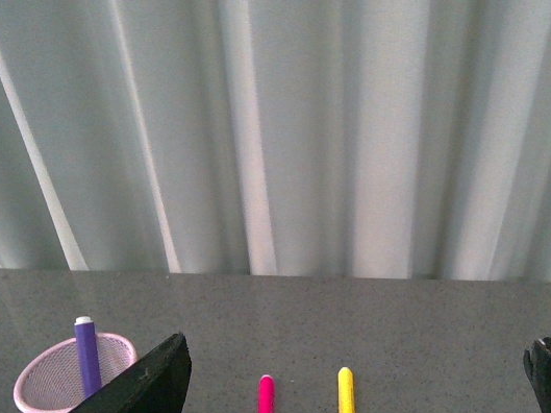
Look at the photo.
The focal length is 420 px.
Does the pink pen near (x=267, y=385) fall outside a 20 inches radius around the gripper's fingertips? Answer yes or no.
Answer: No
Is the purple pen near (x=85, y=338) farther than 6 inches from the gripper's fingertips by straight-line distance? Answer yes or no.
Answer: Yes
